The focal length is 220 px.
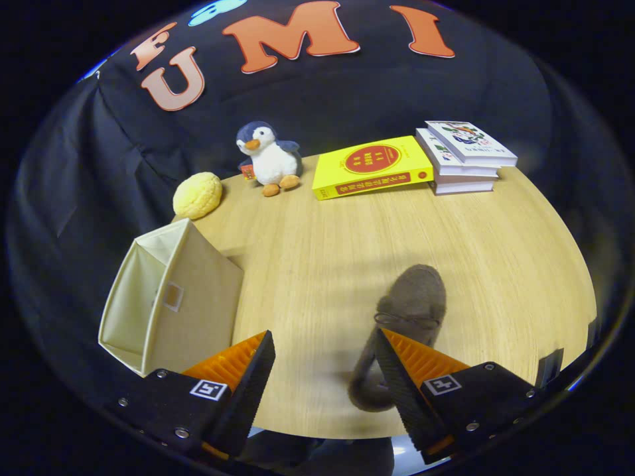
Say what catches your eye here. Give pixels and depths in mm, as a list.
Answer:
- grey shoe (406, 317): 213 mm
- beige storage box (170, 305): 222 mm
- tabletop (322, 250): 405 mm

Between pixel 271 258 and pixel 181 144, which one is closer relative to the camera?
pixel 271 258

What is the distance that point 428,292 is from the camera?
23.1cm

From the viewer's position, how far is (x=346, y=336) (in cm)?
28.6

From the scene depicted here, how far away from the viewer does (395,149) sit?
0.465 m

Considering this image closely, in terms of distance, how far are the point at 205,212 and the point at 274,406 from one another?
0.622m

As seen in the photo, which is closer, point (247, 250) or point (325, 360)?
point (325, 360)

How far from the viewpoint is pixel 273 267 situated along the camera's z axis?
1.356 ft

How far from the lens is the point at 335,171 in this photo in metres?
0.492

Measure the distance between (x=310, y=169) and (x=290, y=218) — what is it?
221mm

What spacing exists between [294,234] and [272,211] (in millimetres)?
120

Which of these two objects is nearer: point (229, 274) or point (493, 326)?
point (493, 326)

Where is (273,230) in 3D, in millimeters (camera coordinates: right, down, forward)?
(-99, -20, 485)

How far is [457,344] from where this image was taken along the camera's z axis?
0.222 metres

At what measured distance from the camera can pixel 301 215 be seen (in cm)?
49.0

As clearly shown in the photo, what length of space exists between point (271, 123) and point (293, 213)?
1.431ft

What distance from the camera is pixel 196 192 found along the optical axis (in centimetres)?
57.1

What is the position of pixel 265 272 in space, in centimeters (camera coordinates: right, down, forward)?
(-10.1, 7.6, 41.1)
